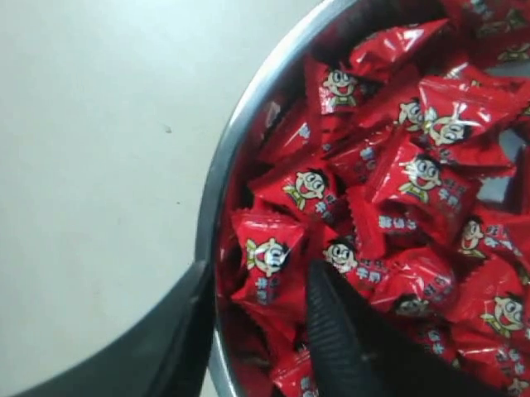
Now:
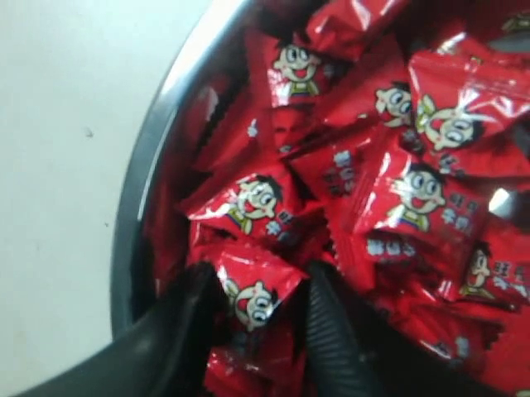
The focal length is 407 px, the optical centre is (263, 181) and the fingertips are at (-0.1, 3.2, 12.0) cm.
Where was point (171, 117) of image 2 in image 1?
[248, 118]
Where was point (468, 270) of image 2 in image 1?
[462, 236]
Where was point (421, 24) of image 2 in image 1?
[435, 56]
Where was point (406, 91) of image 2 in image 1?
[420, 104]
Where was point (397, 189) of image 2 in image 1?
[406, 171]
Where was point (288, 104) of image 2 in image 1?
[333, 112]
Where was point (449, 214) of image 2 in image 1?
[443, 193]
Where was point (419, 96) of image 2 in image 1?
[426, 107]
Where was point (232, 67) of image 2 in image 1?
[293, 84]
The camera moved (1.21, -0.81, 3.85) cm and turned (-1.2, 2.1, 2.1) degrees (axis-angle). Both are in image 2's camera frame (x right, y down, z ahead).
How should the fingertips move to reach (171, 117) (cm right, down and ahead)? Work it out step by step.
Same point in image 1: (248, 118)
Lens distortion: small
Corrected for the turn = (248, 118) rotated by (1.2, -2.1, -2.1) degrees = (230, 110)
Disparity in x = 230 − 171 = 59 px
Pixels from centre = 230 − 263 = -33 px
Depth = (focal length × move right − pixels from centre × move ahead) / disparity = (407 × 1.21 − (-33) × 3.85) / 59 = (492.47 − (-127.05)) / 59 = 619.52 / 59 = 10.5 cm
Right of the camera = (x − centre x) × depth / focal length = (171 − 263) × 10.5 / 407 = -2.4 cm
Down from the camera = (y − centre y) × depth / focal length = (117 − 181) × 10.5 / 407 = -1.7 cm
Offset = (right, down, depth) − fingertips = (-2.4, -1.7, 10.5) − (-0.1, 3.2, 12.0) = (-2.3, -4.9, -1.5) cm
Between the fingers? no
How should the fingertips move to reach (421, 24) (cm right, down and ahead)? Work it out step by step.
Same point in image 1: (435, 56)
Lens distortion: small
Corrected for the turn = (435, 56) rotated by (1.2, -2.1, -2.1) degrees = (414, 43)
Disparity in y = 43 − 24 = 19 px
Pixels from centre = 43 − 181 = -138 px
Depth = (focal length × move down − pixels from centre × move ahead) / disparity = (407 × (-0.81) − (-138) × 3.85) / 19 = (-329.67 − (-531.3)) / 19 = 201.63 / 19 = 10.6 cm
Right of the camera = (x − centre x) × depth / focal length = (421 − 263) × 10.6 / 407 = 4.1 cm
Down from the camera = (y − centre y) × depth / focal length = (24 − 181) × 10.6 / 407 = -4.1 cm
Offset = (right, down, depth) − fingertips = (4.1, -4.1, 10.6) − (-0.1, 3.2, 12.0) = (4.2, -7.3, -1.4) cm
Between the fingers? no
